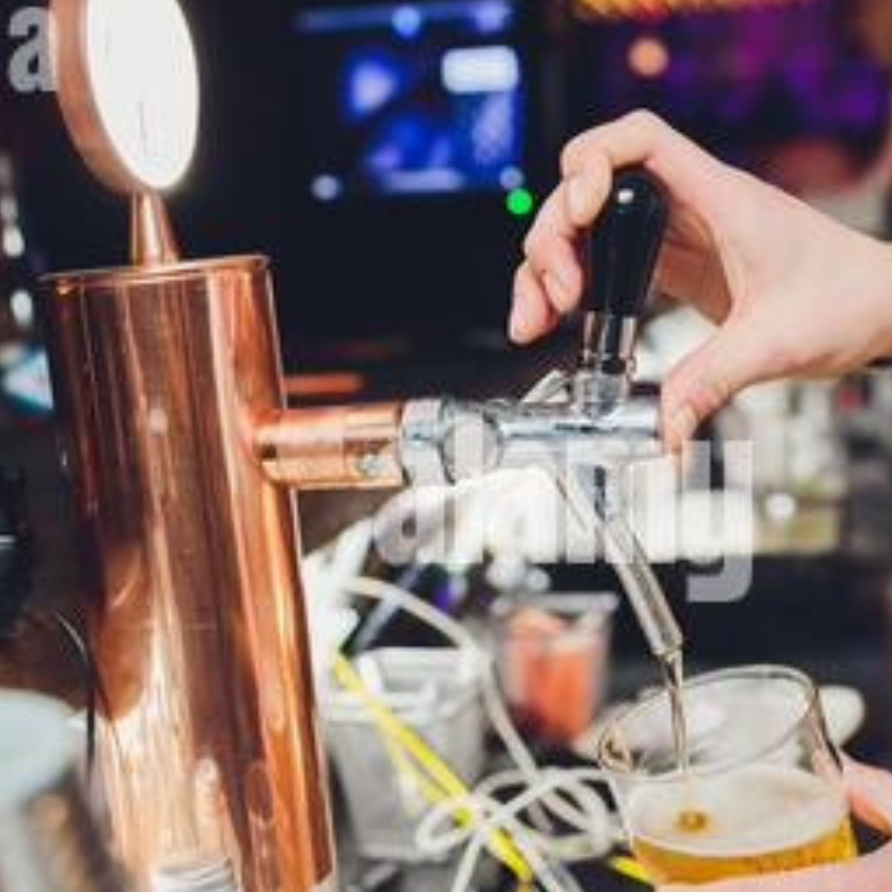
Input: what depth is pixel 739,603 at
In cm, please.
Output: 128.1 cm.
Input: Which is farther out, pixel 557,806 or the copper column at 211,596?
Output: Pixel 557,806.
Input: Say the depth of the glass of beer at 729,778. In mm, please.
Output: 733 mm.
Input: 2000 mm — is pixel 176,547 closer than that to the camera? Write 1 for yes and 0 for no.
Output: 1
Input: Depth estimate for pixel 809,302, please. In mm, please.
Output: 865 mm.
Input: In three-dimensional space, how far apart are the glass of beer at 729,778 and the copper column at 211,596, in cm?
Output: 19.1 cm.
